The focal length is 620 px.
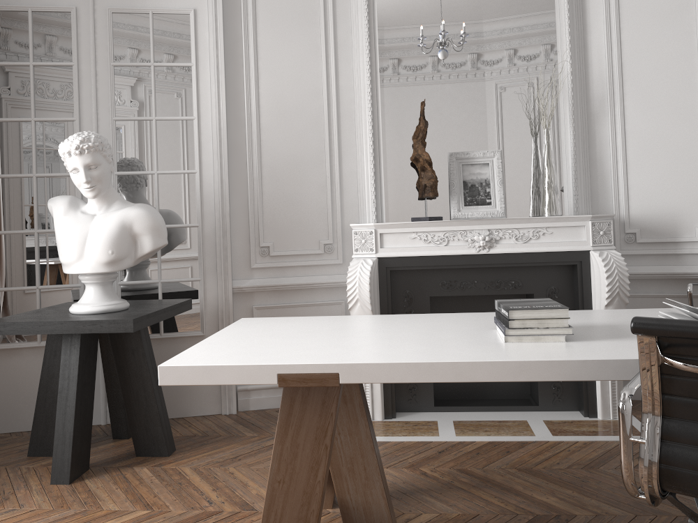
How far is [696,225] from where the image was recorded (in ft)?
12.0

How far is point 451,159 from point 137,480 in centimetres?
251

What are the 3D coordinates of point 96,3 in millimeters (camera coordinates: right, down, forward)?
(-1533, -1563, 3629)

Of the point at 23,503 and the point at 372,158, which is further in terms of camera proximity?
the point at 372,158

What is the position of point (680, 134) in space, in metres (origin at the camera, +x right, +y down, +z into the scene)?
(1.99, -0.76, 3.66)

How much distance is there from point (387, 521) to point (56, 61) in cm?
315

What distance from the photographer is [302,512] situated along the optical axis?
1.91 m

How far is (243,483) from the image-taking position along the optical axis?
112 inches

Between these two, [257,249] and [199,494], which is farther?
[257,249]

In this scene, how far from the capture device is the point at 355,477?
87.1 inches

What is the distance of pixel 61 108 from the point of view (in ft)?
11.9

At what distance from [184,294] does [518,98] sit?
2.42 meters

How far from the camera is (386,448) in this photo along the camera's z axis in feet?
10.6

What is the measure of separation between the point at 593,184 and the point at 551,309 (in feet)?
7.22

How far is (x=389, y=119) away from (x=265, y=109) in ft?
2.62

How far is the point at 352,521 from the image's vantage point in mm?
2224

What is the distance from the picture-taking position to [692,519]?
1.51 m

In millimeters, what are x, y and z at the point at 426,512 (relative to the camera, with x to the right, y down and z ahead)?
(303, 982, 2515)

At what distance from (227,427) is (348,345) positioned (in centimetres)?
188

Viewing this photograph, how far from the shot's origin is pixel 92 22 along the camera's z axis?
362cm
